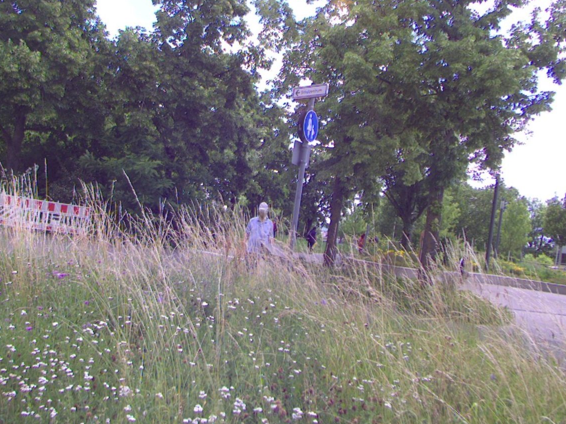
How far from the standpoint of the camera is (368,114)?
10885mm

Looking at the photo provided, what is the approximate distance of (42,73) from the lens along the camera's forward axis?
1449 centimetres

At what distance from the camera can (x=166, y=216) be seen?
16.9 m

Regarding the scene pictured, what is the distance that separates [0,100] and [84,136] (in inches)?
110

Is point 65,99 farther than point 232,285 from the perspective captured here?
Yes

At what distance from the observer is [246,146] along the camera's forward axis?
1902 centimetres

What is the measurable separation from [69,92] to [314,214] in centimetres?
3431

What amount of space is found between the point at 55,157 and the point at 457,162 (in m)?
14.7

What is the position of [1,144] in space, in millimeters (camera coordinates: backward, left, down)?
(-20373, 12278, -2853)

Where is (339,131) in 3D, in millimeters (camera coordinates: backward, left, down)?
(-12108, -1333, -1884)

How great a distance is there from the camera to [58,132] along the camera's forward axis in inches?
733

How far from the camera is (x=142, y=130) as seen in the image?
1645 cm

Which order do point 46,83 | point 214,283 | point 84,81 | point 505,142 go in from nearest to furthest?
point 214,283 < point 505,142 < point 46,83 < point 84,81

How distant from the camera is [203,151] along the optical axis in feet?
61.9

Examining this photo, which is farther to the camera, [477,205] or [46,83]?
[477,205]

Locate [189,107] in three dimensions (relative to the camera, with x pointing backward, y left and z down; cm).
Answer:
(-1778, 343, -367)

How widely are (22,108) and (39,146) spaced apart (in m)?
1.50

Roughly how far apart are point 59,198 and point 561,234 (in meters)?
30.6

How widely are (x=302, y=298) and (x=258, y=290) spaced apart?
515 millimetres

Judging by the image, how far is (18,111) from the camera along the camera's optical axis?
1747cm

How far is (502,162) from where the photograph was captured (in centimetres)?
1339

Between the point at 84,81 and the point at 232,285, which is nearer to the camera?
the point at 232,285

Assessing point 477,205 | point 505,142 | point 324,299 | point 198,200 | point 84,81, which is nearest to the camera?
point 324,299
